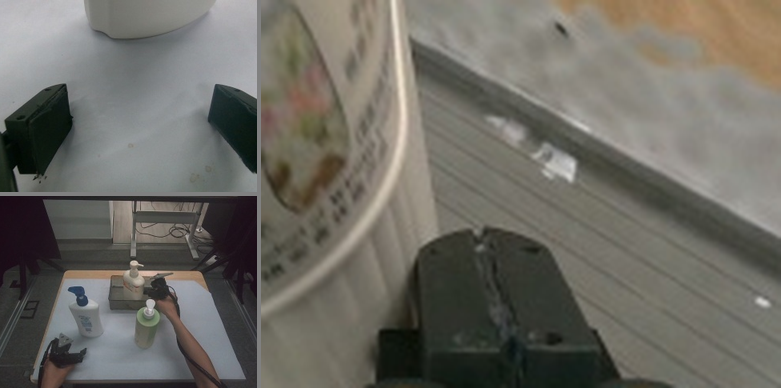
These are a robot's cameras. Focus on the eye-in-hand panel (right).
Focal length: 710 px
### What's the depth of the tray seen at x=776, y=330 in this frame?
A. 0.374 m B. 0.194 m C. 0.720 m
B

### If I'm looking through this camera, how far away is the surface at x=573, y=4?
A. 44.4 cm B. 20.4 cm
B

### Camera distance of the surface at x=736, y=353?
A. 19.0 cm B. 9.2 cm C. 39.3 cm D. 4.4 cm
A

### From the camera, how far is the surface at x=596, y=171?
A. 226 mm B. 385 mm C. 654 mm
A

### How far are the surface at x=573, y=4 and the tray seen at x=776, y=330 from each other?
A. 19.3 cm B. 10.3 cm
B

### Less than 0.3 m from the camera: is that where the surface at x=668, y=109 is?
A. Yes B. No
A

